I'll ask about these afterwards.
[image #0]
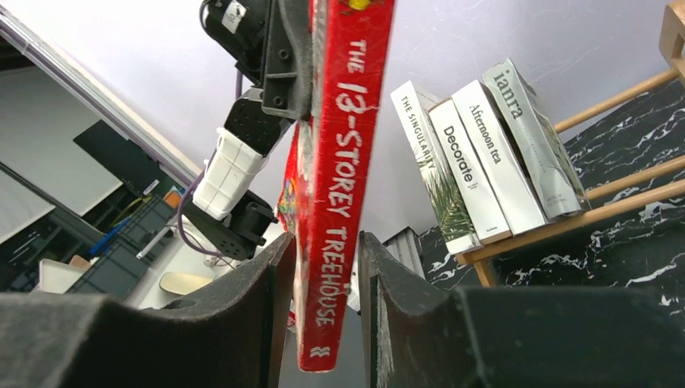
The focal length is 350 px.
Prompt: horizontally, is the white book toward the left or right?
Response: right

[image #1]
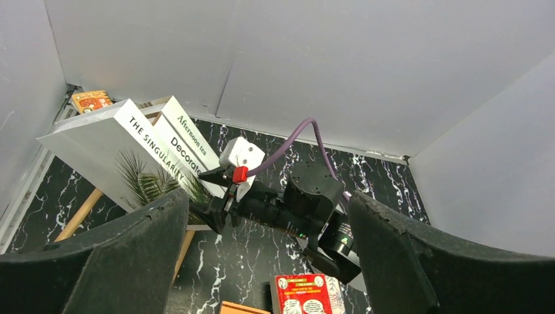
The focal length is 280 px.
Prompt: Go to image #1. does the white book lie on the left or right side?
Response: left

